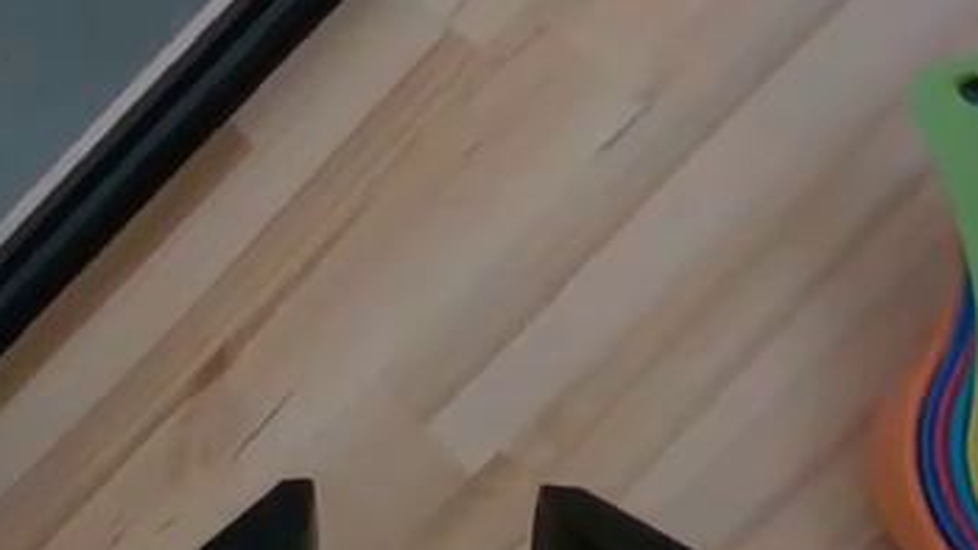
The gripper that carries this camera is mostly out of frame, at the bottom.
(1) How much does the wrist need to advance for the fingertips to be even with the black frame rail at column 60, row 230?
Solution: Around 22.2 cm.
(2) The black frame rail at column 60, row 230, left or right of the fingertips, and how much?
Solution: Left by 11.6 cm.
